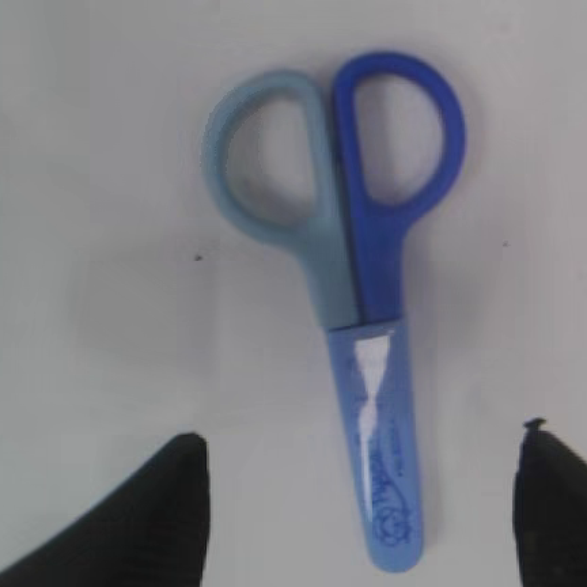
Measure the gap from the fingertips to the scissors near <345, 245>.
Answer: 49 millimeters.
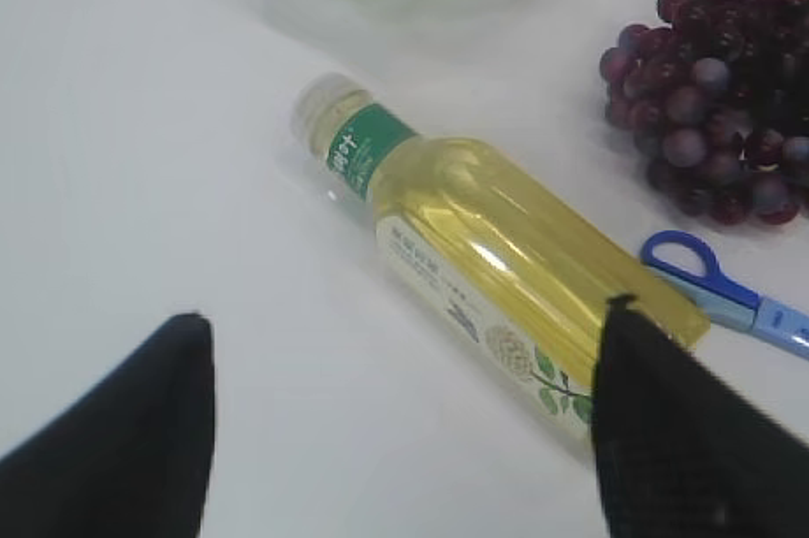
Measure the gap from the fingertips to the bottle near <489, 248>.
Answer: 230 millimeters.
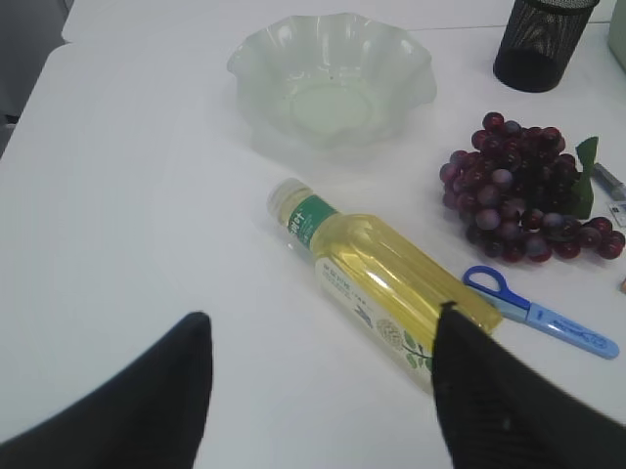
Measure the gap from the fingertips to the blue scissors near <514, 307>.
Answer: 311 millimeters.
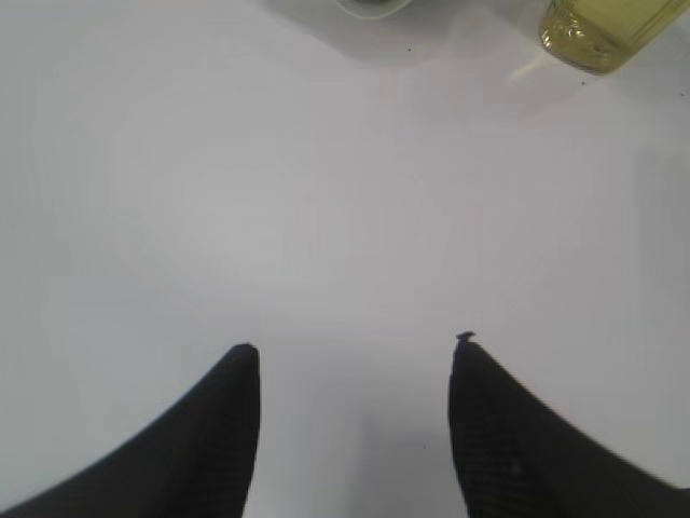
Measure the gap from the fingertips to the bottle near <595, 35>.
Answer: 301 millimeters.
